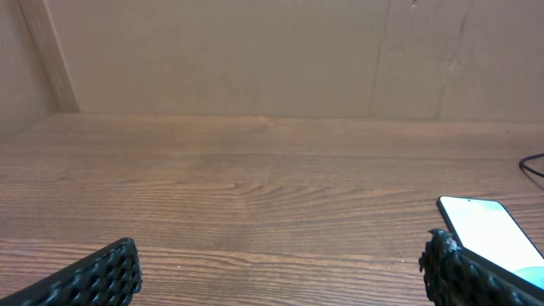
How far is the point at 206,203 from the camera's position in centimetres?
36.9

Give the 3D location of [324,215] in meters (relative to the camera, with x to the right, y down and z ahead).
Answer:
(0.065, 0.078, 0.348)

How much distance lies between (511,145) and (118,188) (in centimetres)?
66.2

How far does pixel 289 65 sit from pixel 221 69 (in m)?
0.14

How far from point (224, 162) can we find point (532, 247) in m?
0.40

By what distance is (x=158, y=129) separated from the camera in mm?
566

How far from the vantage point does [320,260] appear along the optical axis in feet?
0.95

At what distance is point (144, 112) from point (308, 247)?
506mm

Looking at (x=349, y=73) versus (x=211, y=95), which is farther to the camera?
(x=211, y=95)

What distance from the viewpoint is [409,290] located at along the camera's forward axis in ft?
0.85

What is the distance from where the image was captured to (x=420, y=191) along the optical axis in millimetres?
385

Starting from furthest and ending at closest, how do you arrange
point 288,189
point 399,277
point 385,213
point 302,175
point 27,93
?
point 27,93 → point 302,175 → point 288,189 → point 385,213 → point 399,277

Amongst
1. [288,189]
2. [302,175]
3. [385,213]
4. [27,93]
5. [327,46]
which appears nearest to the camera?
[385,213]

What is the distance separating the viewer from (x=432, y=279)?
9.0 cm

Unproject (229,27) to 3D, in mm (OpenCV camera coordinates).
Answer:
(-83, -242, 539)

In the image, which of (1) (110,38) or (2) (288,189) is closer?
(2) (288,189)

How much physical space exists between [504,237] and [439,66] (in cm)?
37.2

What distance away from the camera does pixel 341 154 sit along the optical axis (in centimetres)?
47.5

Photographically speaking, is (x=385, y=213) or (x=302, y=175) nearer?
(x=385, y=213)

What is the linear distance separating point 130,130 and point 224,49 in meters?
0.25

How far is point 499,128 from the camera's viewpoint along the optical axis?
1.832 ft

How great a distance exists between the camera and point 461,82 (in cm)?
56.1

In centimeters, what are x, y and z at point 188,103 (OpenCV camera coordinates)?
(-18.6, -11.0, 61.7)
